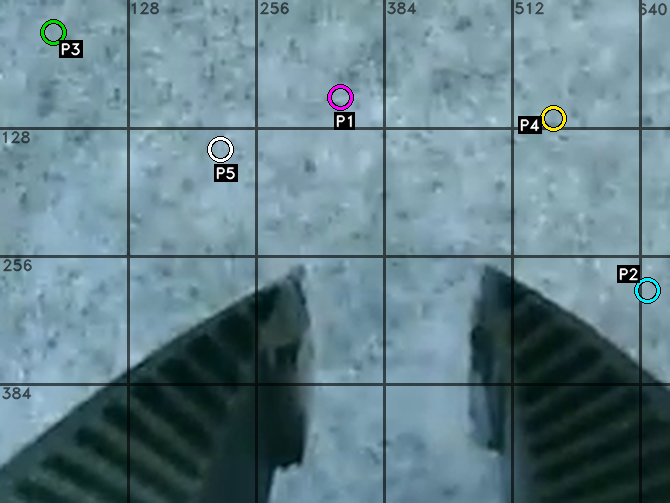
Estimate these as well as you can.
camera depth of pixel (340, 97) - 128 millimeters
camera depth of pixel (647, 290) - 119 millimeters
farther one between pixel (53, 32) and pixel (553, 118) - pixel (53, 32)
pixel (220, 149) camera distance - 134 millimeters
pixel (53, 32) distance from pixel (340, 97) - 38 millimeters
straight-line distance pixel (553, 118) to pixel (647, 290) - 20 millimeters
